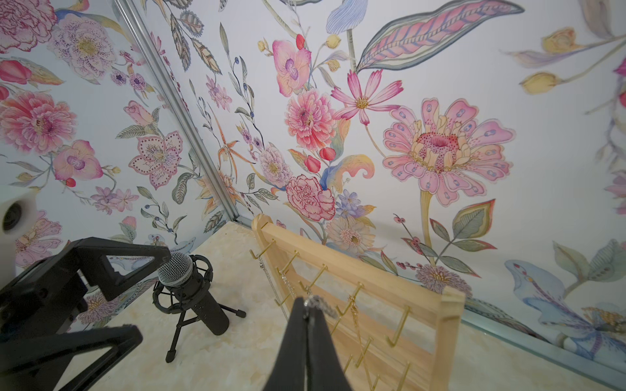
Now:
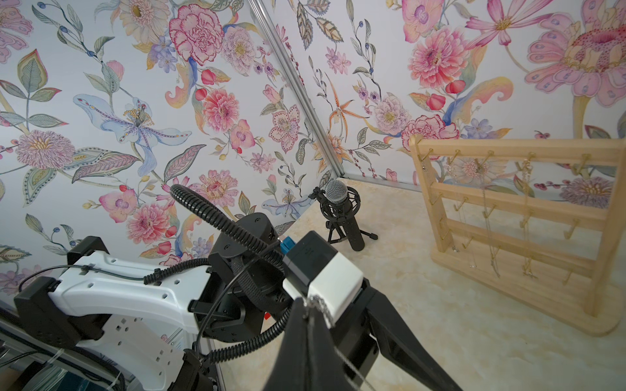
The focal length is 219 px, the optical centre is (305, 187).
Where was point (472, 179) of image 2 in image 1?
[349, 247]
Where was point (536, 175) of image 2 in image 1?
[396, 255]
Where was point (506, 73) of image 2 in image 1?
[368, 152]
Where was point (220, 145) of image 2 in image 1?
[29, 173]
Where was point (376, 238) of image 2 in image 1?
[243, 315]
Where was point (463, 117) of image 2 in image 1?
[336, 186]
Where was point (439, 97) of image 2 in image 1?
[315, 160]
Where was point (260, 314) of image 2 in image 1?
moved
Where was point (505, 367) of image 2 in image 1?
out of view
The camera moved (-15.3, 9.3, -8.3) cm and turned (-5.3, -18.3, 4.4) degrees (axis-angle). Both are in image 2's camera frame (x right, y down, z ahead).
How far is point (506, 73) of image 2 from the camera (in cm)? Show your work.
Same point in image 1: (368, 152)
Lens distortion: small, but non-square pixels can throw off triangulation
Depth ~ 38.9 cm
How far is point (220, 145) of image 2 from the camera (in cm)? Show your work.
Same point in image 1: (29, 173)
Lens distortion: small
With the camera's turn undone = (29, 173) rotated by (5.3, 18.3, -4.4) degrees = (160, 172)
Disparity in x = 160 - 220 = -60 px
Pixels from centre = 160 - 305 = -145 px
Depth = (focal length * move right - pixels from centre * move ahead) / disparity = (219 * (-15.3) - (-145) * (-8.3)) / (-60) = (-3350.7 - 1203.5) / (-60) = -4554.2 / (-60) = 75.9 cm
